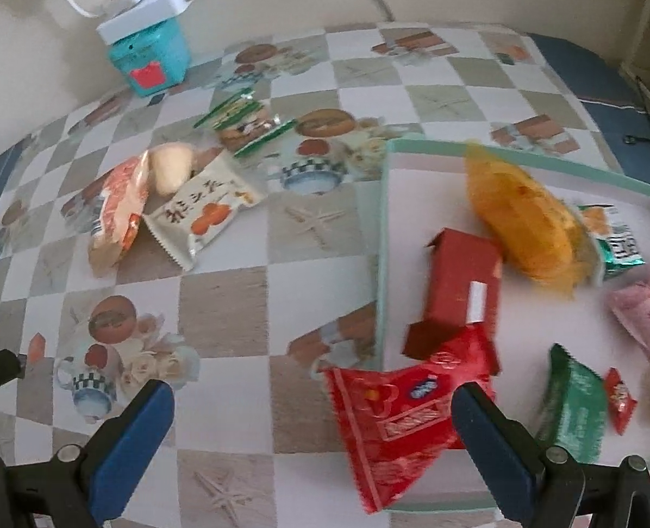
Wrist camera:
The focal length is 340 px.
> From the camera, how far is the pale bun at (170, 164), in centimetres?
24.0cm
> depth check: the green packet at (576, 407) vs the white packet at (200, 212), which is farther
The white packet
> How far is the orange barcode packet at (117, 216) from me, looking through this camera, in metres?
0.216m
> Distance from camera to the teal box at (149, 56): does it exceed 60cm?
No
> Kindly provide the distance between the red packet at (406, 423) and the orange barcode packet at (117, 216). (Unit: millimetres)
236mm
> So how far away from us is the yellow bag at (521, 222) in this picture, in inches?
6.8in
